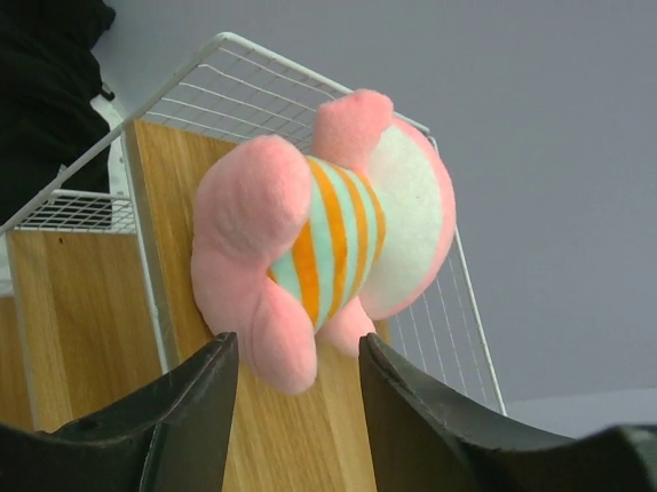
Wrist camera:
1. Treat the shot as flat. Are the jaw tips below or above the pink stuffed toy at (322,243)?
Below.
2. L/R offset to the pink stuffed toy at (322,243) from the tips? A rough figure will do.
1 cm to the right.
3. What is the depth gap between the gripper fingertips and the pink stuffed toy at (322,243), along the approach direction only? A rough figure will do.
About 4 cm.
